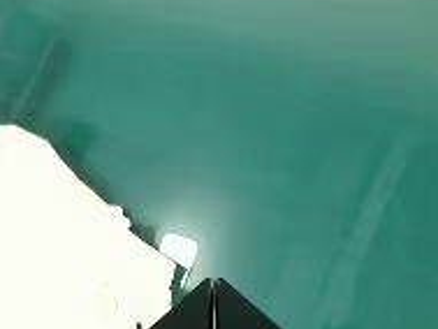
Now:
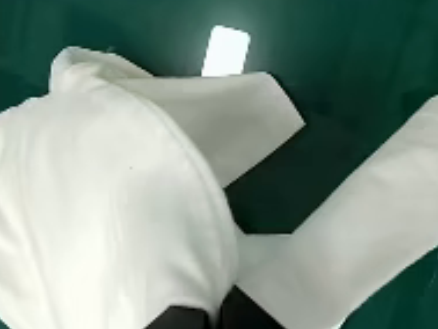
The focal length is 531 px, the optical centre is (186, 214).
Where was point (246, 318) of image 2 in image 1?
on the gripper
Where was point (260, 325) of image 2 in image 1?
on the gripper
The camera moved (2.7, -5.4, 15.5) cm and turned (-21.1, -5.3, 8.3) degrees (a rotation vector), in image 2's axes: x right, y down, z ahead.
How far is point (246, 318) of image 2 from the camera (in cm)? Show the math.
In image 1: it moves with the camera, so can't triangulate
Depth ≈ 13.5 cm
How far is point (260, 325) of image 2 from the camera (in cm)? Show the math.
In image 1: it moves with the camera, so can't triangulate
Depth ≈ 13.0 cm
